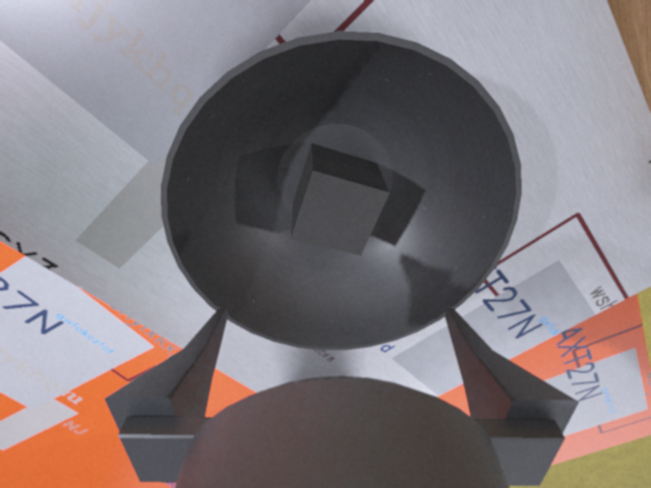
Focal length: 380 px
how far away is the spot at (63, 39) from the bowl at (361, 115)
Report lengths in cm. ~17.1 centimetres.
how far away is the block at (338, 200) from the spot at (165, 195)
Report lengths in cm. ~9.1 centimetres.
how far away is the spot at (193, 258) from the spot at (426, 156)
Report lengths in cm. ~15.6 centimetres.
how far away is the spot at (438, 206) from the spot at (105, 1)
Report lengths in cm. ~22.4 centimetres.
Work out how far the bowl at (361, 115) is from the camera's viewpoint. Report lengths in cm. ~23.6 centimetres.
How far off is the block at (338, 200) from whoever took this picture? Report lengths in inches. ~8.6 inches.
